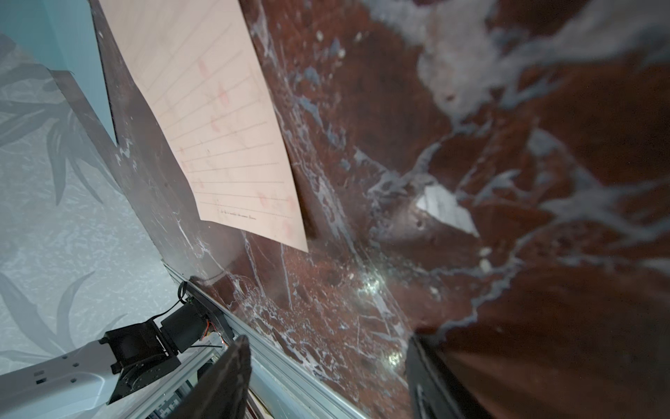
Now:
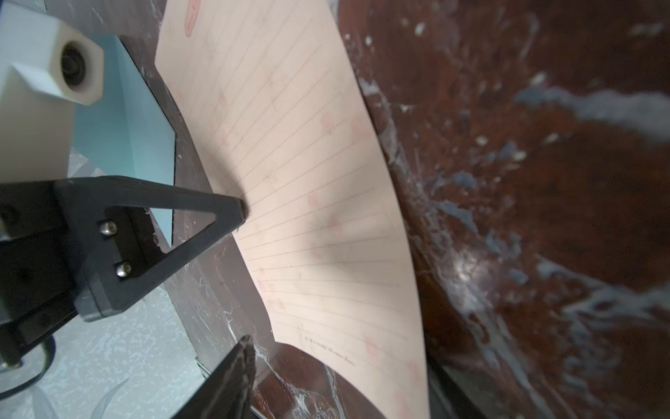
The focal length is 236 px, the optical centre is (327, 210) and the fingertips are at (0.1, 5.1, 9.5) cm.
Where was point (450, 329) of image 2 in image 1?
[313, 212]
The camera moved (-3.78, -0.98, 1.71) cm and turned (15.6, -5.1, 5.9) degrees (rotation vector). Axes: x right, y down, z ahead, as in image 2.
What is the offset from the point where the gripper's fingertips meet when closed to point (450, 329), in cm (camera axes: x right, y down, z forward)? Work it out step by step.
In image 1: (313, 212)
Lens distortion: small
Without the rotation = (313, 212) rotated by (-15.6, 5.1, -5.9) degrees = (338, 278)
Parallax in x = 338 - 450 = -112 px
Pixels from centre = 338 - 327 = 11 px
Depth = (focal length * move right - pixels from centre * move ahead) / parallax = (236 * (-3.78) - 11 * 1.71) / (-112) = (-892.08 - 18.81) / (-112) = -910.89 / (-112) = 8.1 cm
Right of the camera: about 4.3 cm
Down from the camera: about 3.8 cm
From the fingertips = (right, down, depth) - fingertips = (4.3, 3.8, 8.1) - (0.1, 5.1, 9.5) = (4.2, -1.3, -1.4) cm
Between the fingers? maybe
